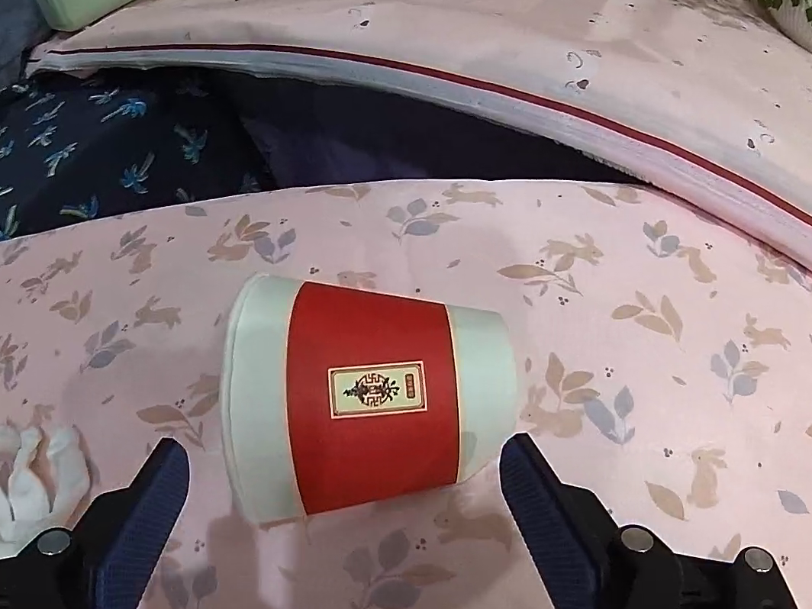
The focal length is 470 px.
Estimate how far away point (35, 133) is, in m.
0.462
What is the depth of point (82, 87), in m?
0.519
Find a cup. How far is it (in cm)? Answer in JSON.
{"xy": [352, 396], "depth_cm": 13.2}
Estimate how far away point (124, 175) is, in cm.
45.9
